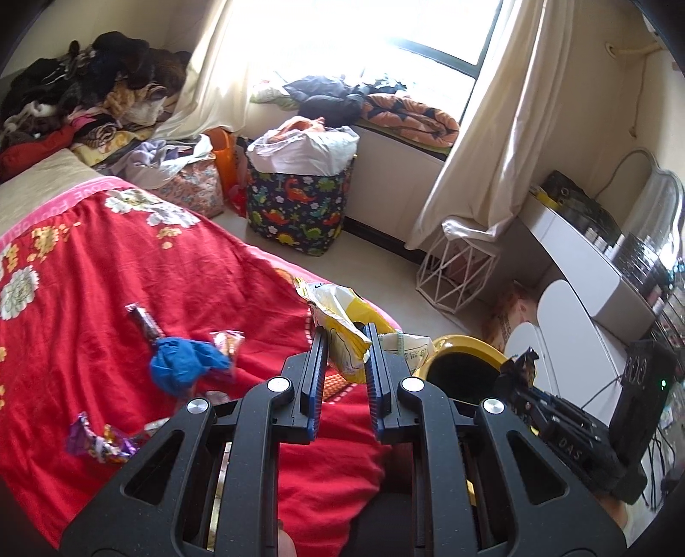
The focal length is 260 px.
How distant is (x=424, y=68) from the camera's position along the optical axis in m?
1.510

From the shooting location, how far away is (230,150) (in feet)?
4.446

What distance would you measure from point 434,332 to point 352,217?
83.1 cm

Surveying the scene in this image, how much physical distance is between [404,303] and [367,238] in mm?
513

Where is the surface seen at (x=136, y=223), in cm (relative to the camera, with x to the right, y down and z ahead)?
(-37.8, -9.1, 36.9)

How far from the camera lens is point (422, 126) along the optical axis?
47.20 inches

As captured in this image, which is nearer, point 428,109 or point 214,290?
point 214,290

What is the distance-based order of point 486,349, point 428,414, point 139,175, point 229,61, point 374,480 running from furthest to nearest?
point 229,61 → point 139,175 → point 486,349 → point 374,480 → point 428,414

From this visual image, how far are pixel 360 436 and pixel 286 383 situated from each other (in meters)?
0.222

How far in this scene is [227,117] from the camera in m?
1.321

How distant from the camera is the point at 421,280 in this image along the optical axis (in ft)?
4.669

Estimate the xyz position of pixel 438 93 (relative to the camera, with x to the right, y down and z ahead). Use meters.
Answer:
(0.741, -1.380, 1.581)

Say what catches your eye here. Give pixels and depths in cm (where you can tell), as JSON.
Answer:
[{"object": "cardboard box", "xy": [513, 312], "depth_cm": 102.5}, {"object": "white wire stool", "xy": [458, 274]}, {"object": "dinosaur-print basket", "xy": [299, 205], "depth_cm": 114.6}, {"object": "blue crumpled wad", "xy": [184, 364], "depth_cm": 19.2}, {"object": "purple foil wrapper", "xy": [99, 441]}, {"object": "white desk", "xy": [590, 266]}]

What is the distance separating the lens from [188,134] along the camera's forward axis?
46.07 inches

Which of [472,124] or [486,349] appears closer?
[486,349]

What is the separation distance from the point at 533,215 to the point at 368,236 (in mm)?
964

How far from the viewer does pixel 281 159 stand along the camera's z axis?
1.008m

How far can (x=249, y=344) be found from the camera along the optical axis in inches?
11.72
